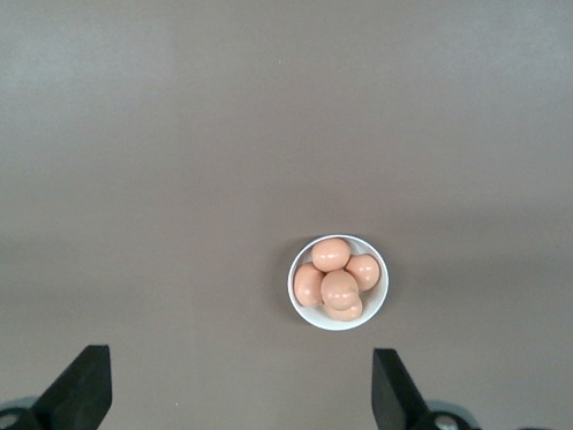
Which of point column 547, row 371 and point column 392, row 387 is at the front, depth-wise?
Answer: point column 392, row 387
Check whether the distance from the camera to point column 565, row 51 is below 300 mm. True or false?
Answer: false
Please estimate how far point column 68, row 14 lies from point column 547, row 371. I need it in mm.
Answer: 763
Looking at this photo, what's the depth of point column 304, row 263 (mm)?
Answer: 561
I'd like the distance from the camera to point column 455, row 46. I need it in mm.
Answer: 524
